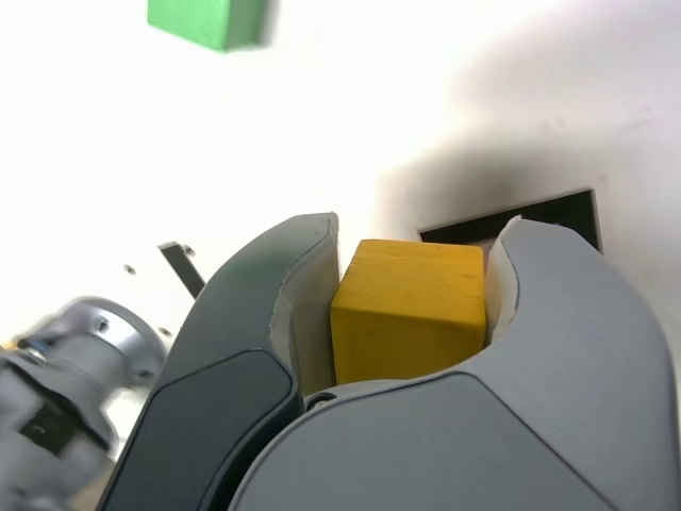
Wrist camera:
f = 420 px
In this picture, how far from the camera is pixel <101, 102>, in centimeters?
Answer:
Pixel <101, 102> sits about 26.2 centimeters away.
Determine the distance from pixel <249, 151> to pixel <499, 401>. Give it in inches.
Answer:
Best guess: 9.0 inches.
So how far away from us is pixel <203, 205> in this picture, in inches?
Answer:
Roughly 11.3 inches from the viewpoint.
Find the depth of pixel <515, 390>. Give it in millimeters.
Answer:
That's 62 millimeters.
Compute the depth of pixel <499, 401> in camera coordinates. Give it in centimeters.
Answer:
Looks like 6.0 centimeters.
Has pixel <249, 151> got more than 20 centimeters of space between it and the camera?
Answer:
Yes.
